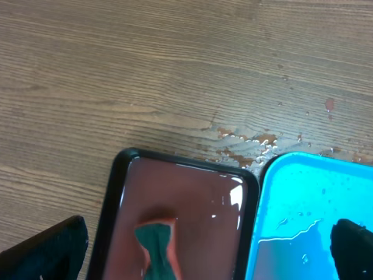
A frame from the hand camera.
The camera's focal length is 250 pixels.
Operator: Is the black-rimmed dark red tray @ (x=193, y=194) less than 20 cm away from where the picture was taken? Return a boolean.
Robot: false
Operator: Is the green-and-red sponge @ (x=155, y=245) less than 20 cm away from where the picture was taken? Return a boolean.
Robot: false
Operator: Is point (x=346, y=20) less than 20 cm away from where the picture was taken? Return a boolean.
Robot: false
